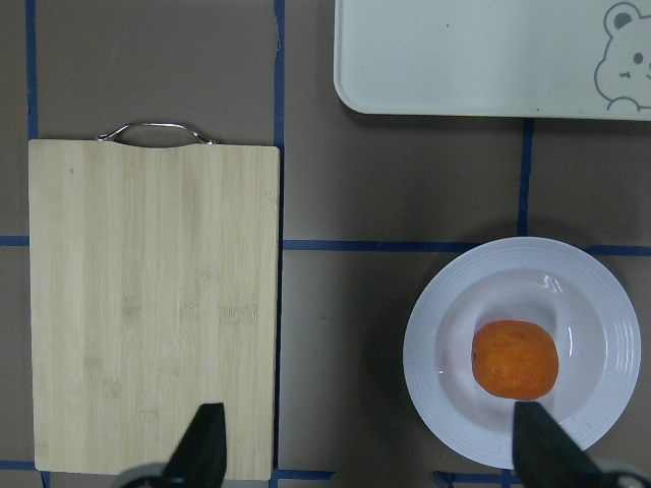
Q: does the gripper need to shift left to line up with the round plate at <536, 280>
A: nope
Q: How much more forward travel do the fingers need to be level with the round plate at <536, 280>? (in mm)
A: roughly 294 mm
